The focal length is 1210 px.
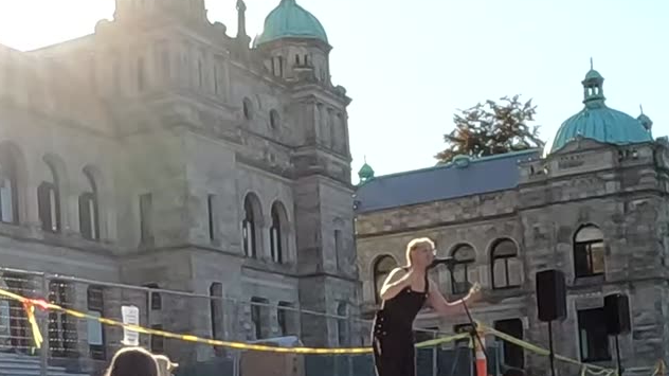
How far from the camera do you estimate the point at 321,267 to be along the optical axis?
47.3m

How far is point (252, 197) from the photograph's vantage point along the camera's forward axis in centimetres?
4591

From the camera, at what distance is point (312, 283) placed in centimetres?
4744

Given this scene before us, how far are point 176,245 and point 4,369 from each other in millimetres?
26532

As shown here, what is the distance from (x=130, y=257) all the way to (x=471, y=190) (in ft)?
79.9

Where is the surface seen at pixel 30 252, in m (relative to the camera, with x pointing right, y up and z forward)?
(-8.82, -1.91, 36.18)

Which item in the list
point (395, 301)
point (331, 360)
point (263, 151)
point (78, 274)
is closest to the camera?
point (395, 301)

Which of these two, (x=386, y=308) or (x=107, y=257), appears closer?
(x=386, y=308)

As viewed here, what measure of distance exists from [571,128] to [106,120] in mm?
23697

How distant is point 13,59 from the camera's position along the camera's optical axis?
1464 inches

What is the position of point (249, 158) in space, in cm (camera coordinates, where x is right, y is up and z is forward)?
(-311, 108, 4523)

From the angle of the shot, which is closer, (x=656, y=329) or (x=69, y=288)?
(x=69, y=288)

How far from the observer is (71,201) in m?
38.8

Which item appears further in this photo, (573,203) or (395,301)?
(573,203)

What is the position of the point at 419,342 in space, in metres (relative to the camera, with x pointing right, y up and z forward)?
(1.54, -2.81, 21.87)

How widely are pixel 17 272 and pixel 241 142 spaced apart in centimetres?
3142

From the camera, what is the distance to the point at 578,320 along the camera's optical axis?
51.4 metres

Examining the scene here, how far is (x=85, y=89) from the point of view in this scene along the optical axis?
41.0 meters

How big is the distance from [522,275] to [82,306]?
32.1 metres

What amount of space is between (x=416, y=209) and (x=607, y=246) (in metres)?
10.6

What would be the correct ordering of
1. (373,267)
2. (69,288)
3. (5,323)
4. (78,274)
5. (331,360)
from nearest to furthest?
(5,323) → (331,360) → (69,288) → (78,274) → (373,267)

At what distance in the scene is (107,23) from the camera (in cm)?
4303

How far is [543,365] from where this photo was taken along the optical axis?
52.0 meters
